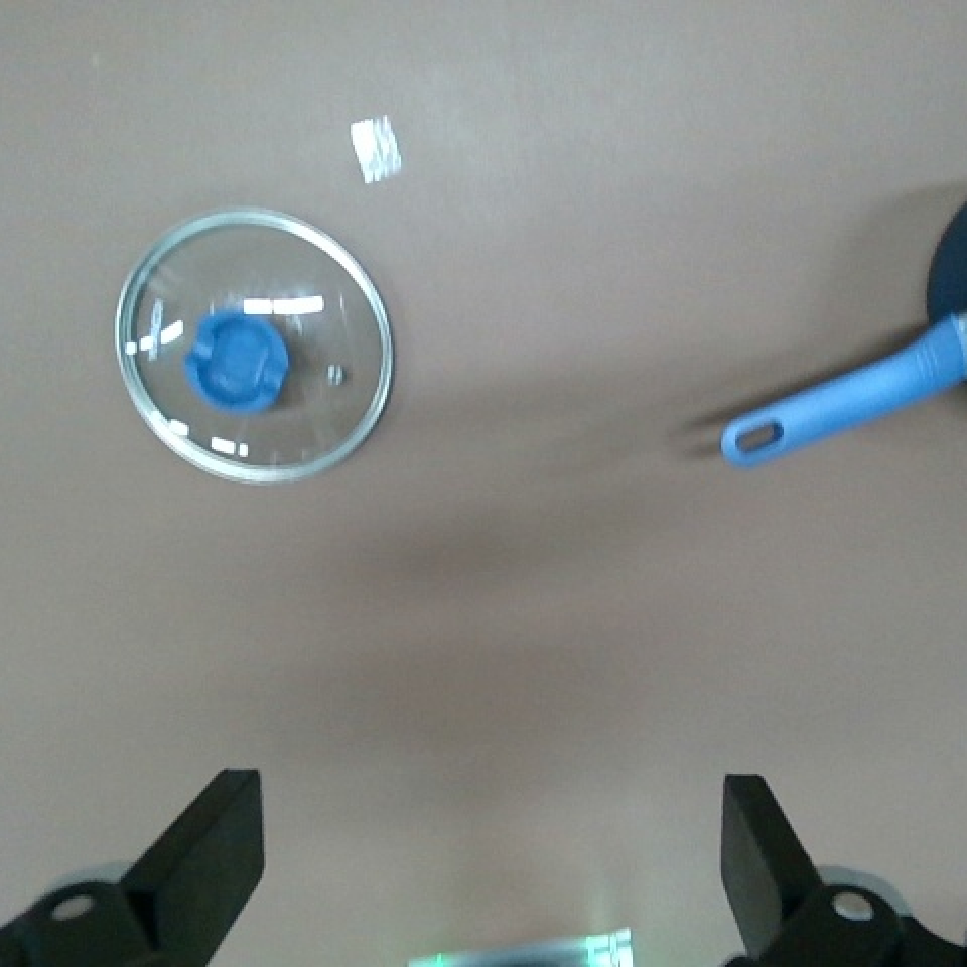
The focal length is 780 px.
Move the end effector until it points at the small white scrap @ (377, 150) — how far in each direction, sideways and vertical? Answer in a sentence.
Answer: In the plane perpendicular to the gripper's axis, the tool must move to align with the small white scrap @ (377, 150) by 9.3 cm to the left and 24.2 cm up.
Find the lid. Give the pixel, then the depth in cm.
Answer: (254, 343), 45.9 cm
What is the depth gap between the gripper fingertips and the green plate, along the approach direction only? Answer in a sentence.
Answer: I can't answer that: there isn't a green plate in the photo.
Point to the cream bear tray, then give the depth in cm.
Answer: I can't find the cream bear tray in this picture.
